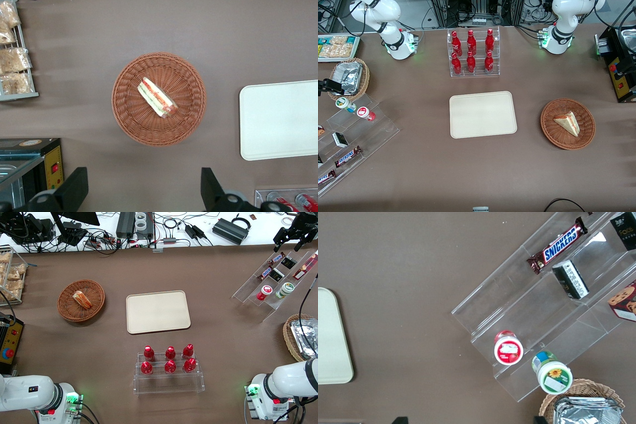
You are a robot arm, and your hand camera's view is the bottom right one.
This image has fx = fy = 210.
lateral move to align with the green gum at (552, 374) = Right 12 centimetres
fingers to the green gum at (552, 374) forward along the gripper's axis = 19 centimetres
